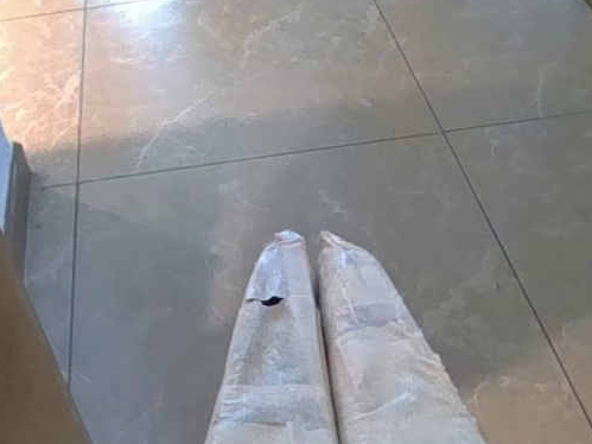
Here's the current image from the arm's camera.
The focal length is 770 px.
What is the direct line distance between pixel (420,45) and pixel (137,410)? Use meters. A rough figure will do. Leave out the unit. 0.93
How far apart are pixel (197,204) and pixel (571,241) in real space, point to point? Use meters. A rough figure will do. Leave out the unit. 0.55
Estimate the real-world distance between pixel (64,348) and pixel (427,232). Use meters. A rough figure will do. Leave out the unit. 0.53
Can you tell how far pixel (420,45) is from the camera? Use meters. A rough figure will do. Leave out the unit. 1.52
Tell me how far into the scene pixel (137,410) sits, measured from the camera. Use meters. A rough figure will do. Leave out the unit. 0.91
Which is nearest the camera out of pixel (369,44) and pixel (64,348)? pixel (64,348)
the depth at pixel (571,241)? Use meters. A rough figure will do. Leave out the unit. 1.11
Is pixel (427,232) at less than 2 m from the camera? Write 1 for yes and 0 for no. 1
